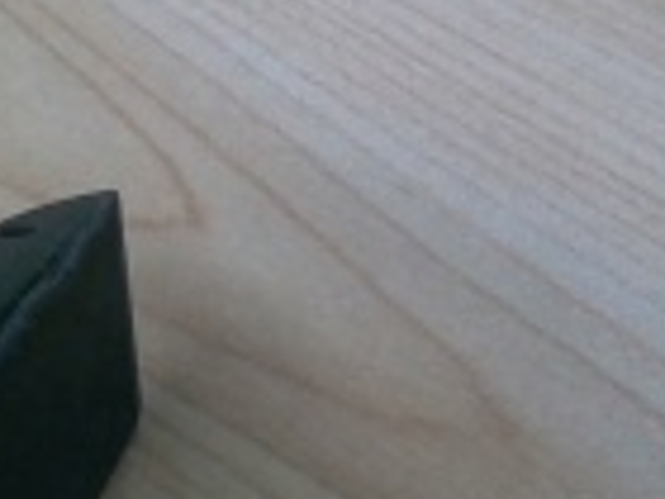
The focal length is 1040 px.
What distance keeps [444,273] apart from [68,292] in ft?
0.149

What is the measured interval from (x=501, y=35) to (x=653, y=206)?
0.029 m

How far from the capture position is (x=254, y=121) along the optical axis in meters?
0.121

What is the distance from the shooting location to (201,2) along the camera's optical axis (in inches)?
5.11

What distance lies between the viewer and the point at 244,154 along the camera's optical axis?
4.71 inches

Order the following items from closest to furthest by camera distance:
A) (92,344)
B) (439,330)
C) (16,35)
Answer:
(92,344) → (439,330) → (16,35)

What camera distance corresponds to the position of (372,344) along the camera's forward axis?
0.356 feet

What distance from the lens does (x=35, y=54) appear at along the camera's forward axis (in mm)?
129

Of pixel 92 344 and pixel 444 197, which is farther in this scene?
pixel 444 197

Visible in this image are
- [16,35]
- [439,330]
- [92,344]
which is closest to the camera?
[92,344]

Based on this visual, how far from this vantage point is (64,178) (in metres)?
0.121

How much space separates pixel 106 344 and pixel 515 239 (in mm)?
47

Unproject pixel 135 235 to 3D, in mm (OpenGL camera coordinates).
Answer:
(-21, 2, -117)

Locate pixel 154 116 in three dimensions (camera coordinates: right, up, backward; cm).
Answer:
(-2.1, 1.6, -12.3)

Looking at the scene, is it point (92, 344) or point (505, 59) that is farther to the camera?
point (505, 59)

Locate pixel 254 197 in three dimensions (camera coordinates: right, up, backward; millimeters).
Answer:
(-8, 6, -117)

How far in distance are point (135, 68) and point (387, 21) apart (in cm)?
3.1

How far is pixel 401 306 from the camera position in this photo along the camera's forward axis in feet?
0.361

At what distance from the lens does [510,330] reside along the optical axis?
108 mm

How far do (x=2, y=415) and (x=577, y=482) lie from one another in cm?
5.6

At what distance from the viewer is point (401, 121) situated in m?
0.120

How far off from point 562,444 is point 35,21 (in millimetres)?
81
